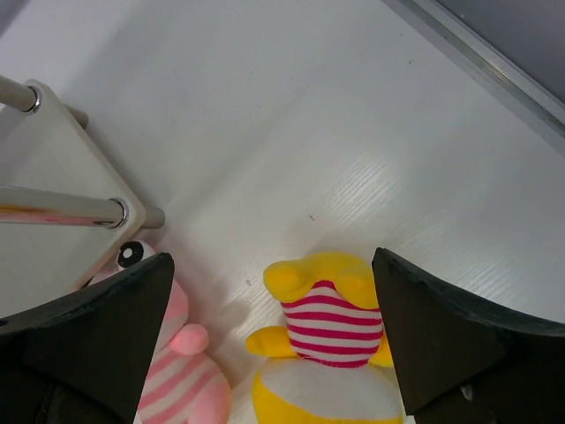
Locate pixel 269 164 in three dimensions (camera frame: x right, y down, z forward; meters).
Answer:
(-0.015, -0.050, 0.355)

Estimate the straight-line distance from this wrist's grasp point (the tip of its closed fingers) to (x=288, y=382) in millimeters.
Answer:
155

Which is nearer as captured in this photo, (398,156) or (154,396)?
(154,396)

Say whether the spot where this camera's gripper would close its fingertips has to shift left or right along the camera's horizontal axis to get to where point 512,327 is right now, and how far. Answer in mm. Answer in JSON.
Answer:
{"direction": "right", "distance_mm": 50}

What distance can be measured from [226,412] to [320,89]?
1.024 feet

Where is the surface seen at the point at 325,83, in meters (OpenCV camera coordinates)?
(0.041, -0.131, 0.348)

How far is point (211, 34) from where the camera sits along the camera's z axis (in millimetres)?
381

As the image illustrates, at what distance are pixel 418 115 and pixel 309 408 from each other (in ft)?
0.875

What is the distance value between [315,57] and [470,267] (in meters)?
0.249

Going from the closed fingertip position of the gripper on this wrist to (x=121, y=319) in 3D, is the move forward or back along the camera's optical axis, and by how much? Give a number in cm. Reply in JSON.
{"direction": "back", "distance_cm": 4.6}

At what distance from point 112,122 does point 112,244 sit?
6.43 inches

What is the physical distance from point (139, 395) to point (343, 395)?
7.06 inches

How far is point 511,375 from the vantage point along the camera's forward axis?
0.059 m

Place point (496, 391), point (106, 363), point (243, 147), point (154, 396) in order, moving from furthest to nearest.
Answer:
1. point (243, 147)
2. point (154, 396)
3. point (106, 363)
4. point (496, 391)

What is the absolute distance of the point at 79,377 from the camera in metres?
0.082

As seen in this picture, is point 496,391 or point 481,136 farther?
point 481,136

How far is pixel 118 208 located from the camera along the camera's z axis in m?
0.304

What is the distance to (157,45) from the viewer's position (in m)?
0.395

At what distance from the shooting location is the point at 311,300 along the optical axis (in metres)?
0.268

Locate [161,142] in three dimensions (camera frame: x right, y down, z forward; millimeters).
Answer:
(-135, -79, 385)

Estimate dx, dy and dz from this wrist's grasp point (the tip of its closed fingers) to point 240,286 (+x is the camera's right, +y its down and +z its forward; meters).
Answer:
(-0.039, 0.054, 0.203)

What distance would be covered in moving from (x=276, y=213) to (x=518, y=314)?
27.7 centimetres

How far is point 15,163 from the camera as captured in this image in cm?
34.8

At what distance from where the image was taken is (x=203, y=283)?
362 millimetres

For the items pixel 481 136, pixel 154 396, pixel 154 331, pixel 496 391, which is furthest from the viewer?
pixel 481 136

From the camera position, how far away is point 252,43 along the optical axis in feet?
1.211
